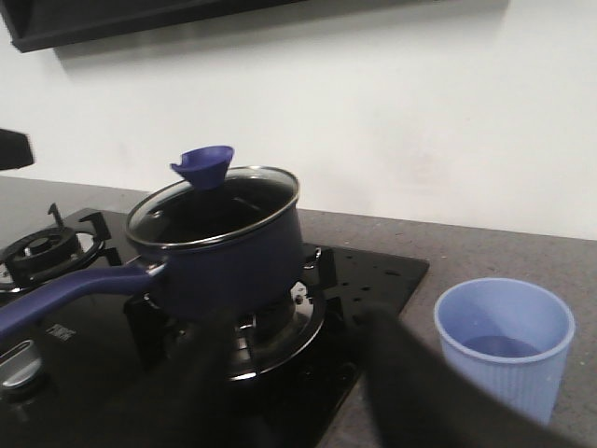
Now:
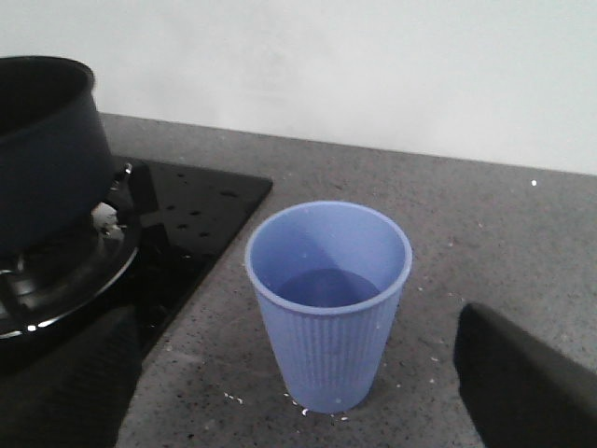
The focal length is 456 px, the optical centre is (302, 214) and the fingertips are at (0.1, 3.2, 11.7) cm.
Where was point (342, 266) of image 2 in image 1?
[508, 334]
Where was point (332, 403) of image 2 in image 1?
out of view
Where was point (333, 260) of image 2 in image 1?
[500, 328]
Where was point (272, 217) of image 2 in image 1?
[449, 290]
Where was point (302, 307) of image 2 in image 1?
[486, 356]
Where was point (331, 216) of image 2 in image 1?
[499, 290]
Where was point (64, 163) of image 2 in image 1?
[284, 249]
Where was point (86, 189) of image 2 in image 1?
[291, 268]
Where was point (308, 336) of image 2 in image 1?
[491, 381]
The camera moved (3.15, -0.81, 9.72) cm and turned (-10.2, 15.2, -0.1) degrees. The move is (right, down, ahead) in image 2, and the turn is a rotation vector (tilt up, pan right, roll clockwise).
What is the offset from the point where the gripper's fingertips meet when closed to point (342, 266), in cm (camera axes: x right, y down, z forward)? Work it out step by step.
Match in image 1: (508, 334)
Lens distortion: small
Corrected for the turn = (508, 334) rotated by (10.2, -15.2, 0.1) degrees = (371, 244)
Disparity in x = 371 - 342 = 29 px
Pixels from centre = 371 - 302 = 69 px
Depth = (focal length * move right - pixels from centre * move ahead) / disparity = (456 * 3.15 - 69 * 9.72) / 29 = (1436.4 - 670.68) / 29 = 765.72 / 29 = 26.4 cm
Right of the camera = (x - centre x) * depth / focal length = (342 - 302) * 26.4 / 456 = 2.3 cm
Down from the camera = (y - centre y) * depth / focal length = (266 - 214) * 26.4 / 456 = 3.0 cm
Offset = (right, down, depth) - fingertips = (2.3, 3.0, 26.4) - (0.1, 3.2, 11.7) = (2.2, -0.2, 14.7) cm
Would the fingertips close on that exact spot? no
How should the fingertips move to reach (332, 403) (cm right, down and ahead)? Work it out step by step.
Match in image 1: out of view, so can't triangulate
Depth: about 26.1 cm
Right of the camera = (x - centre x) * depth / focal length = (332 - 302) * 26.1 / 456 = 1.7 cm
Down from the camera = (y - centre y) * depth / focal length = (403 - 214) * 26.1 / 456 = 10.8 cm
Offset = (right, down, depth) - fingertips = (1.7, 10.8, 26.1) - (0.1, 3.2, 11.7) = (1.6, 7.6, 14.4) cm
Would the fingertips close on that exact spot? no
